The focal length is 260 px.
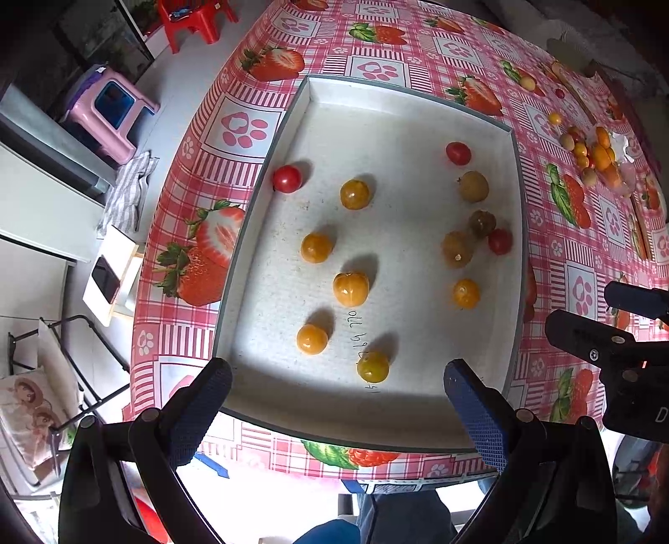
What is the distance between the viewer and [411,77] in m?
0.223

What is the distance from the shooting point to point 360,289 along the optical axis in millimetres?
165

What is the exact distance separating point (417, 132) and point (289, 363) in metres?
0.232

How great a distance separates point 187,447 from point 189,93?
1.464m

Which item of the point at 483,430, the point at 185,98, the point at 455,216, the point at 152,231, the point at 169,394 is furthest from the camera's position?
the point at 185,98

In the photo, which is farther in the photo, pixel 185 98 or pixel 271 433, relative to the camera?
pixel 185 98

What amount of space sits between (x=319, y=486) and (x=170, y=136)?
127.9cm

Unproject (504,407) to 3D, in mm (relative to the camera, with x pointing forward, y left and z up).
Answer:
(64, -54, -40)

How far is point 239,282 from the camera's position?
6.77 inches

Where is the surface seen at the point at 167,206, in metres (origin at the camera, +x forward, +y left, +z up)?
(0.151, 0.122, 0.057)

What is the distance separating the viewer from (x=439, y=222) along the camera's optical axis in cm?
19.3

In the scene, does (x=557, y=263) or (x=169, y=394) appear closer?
(x=169, y=394)

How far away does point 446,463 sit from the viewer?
0.550ft

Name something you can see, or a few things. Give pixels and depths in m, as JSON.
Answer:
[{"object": "red cherry tomato", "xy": [287, 179], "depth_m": 0.179}, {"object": "white tray", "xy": [412, 103], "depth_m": 0.191}, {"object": "olive-brown fruit", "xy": [473, 186], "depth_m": 0.178}, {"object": "brownish fruit", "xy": [458, 249], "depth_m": 0.169}, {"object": "darker fruit", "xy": [482, 223], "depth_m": 0.176}]

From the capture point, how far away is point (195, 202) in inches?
6.97

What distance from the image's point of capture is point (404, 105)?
19.6 cm

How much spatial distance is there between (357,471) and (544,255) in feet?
0.860

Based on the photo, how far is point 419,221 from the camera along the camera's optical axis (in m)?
0.193
